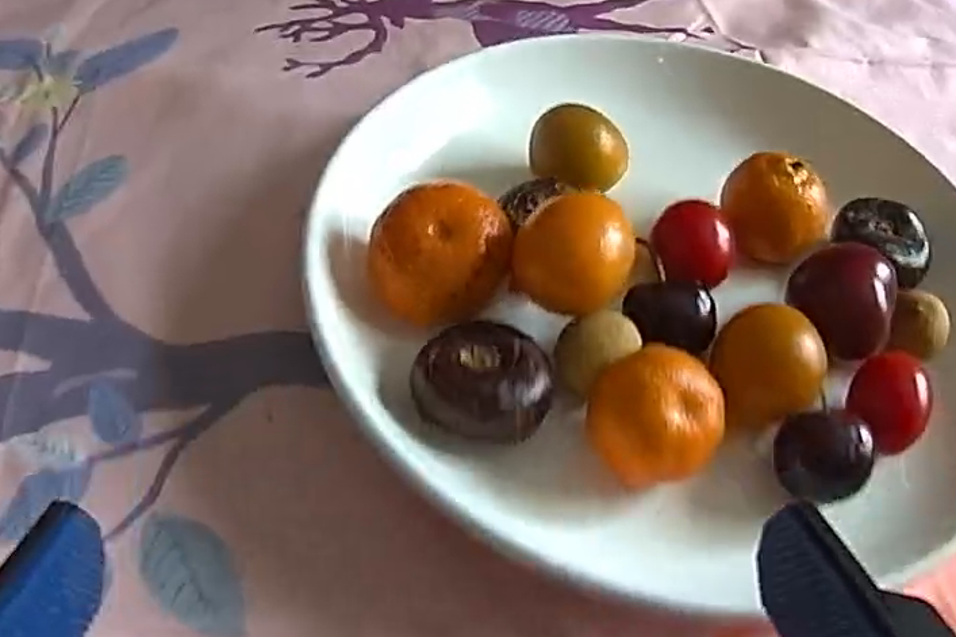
Since the dark round fruit at (483, 382) won't move, the white plate at (679, 547) must go to the left in the image to meet it.
Sliding the white plate at (679, 547) over to the dark round fruit at (483, 382) would move it in the image in this vertical direction: up.
